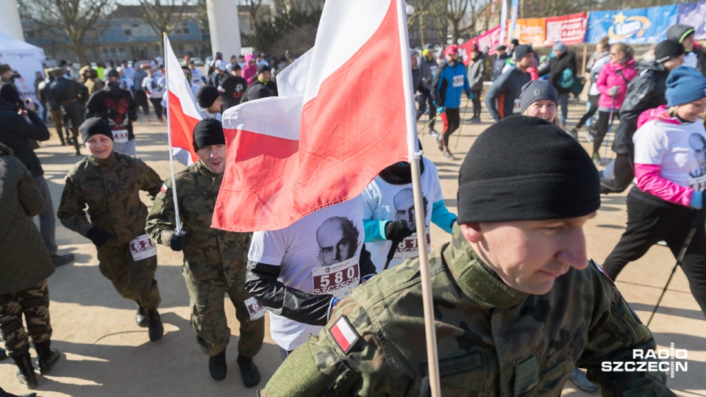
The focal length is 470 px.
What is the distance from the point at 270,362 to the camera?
382 cm

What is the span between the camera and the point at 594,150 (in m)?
8.13

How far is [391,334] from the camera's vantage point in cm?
130

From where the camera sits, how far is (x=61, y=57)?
66.0m

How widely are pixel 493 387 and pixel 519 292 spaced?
289 millimetres

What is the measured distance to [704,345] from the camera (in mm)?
3707

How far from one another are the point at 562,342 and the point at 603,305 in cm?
21

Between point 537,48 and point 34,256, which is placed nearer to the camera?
point 34,256

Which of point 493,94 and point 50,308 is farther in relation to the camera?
point 493,94

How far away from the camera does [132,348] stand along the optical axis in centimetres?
414

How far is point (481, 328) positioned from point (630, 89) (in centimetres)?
548

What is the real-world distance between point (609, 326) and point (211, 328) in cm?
265

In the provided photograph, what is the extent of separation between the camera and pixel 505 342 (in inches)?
52.2

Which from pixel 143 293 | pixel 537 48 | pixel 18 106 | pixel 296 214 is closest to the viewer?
pixel 296 214

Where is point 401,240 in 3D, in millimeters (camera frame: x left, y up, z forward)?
(-295, -254, 2865)

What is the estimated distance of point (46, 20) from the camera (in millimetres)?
35094

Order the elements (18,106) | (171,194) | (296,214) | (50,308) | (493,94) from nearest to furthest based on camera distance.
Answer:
1. (296,214)
2. (171,194)
3. (50,308)
4. (18,106)
5. (493,94)

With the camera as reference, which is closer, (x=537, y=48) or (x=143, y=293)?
(x=143, y=293)

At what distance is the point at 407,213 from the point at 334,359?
1.69 meters

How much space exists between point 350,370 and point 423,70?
41.3ft

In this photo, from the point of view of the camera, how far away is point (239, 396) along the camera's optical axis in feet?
11.3

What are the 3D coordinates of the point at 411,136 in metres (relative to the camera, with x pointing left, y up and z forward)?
(-0.18, 0.19, 1.42)

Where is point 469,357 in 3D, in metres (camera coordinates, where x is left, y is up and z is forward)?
(-0.33, -0.45, 1.31)
